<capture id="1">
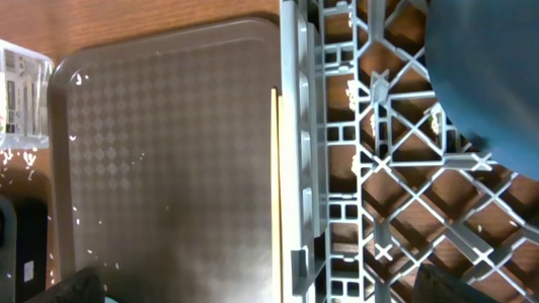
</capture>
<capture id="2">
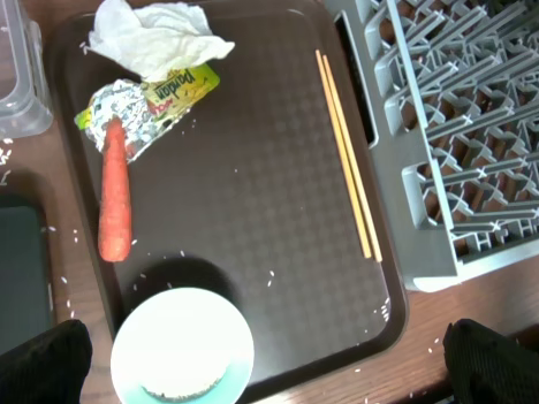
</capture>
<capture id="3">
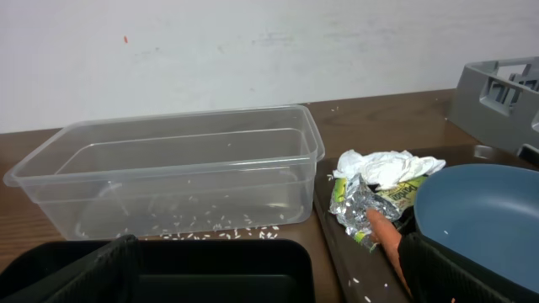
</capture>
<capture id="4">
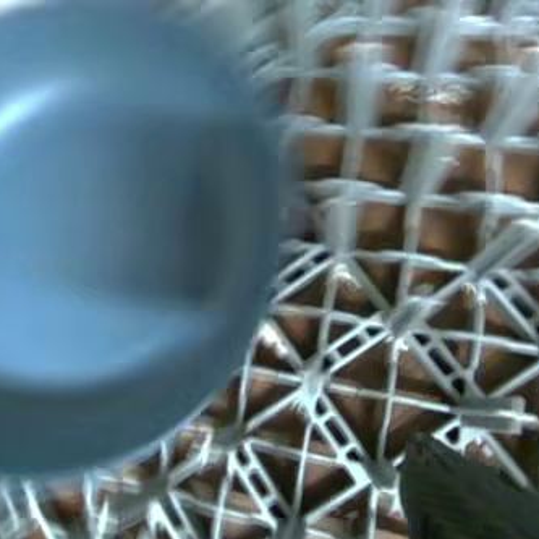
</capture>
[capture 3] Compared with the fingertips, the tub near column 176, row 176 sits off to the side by 9 cm left.
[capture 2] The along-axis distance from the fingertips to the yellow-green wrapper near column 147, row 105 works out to 29 cm.
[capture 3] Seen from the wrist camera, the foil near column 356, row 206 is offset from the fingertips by 9 cm right.
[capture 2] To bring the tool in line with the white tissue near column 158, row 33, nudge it left.
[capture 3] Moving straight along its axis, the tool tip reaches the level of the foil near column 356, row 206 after 18 cm.
